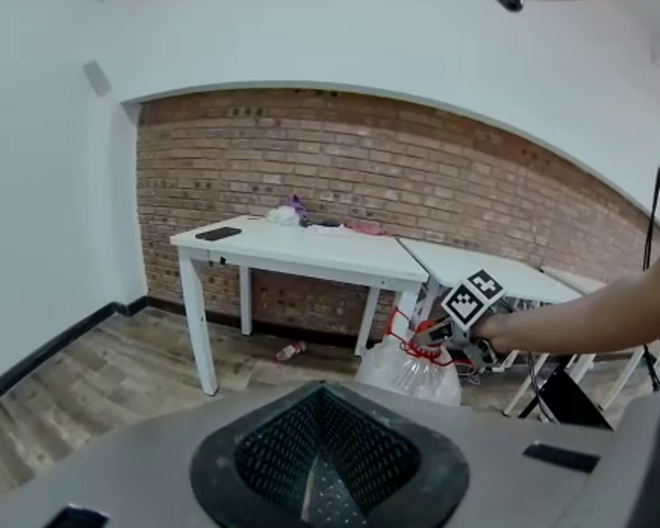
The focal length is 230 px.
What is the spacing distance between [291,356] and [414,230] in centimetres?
96.8

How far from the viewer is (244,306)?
1280mm

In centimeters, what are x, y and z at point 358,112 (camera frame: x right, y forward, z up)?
(14.2, 99.5, 73.3)

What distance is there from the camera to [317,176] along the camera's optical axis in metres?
1.102

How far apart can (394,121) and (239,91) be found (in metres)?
0.798

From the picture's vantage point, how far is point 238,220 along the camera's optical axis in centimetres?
102.7

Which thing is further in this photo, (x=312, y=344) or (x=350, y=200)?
(x=312, y=344)

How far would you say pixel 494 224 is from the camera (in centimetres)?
110.9

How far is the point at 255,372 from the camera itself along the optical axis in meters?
1.076

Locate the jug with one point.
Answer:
(412, 371)

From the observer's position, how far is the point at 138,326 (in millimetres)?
1185

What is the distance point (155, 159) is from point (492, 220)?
6.456 ft

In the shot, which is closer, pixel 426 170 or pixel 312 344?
pixel 426 170

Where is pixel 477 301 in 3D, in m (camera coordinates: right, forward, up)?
(0.238, 0.333, -0.059)

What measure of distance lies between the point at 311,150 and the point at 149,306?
5.156 feet

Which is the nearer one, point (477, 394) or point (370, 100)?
point (370, 100)

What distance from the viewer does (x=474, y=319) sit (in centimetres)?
33.2

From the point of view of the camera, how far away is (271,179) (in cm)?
111.4
